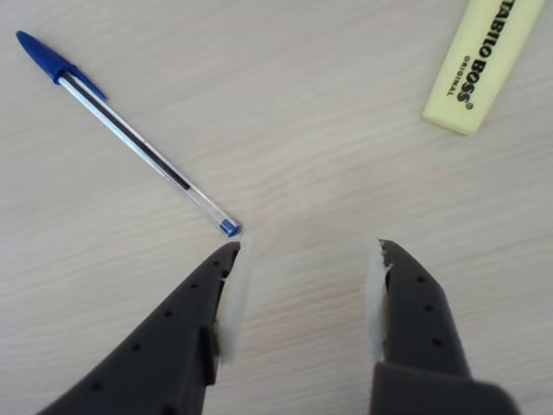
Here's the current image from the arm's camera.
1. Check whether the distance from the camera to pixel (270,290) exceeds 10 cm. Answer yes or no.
yes
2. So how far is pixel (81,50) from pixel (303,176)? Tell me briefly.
17.1 cm
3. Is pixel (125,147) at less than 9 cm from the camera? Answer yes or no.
no
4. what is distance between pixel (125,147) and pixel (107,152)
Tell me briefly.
That's roughly 1.4 cm.
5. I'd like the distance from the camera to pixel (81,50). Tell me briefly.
Estimated at 20.2 cm.
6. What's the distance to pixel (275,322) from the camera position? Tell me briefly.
20.5 cm.
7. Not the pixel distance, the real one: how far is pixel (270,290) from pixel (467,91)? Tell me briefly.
Best guess: 16.2 cm.
